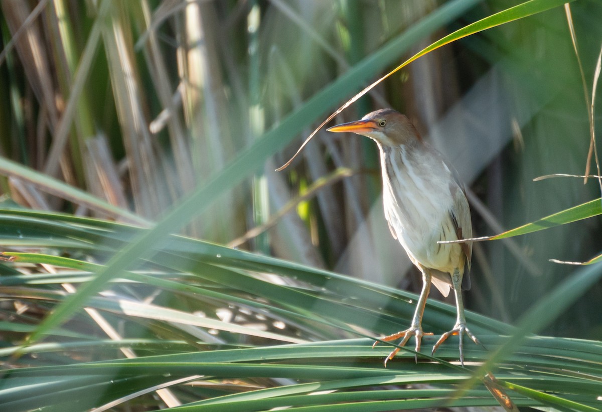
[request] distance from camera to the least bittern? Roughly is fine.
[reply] About 767 millimetres.
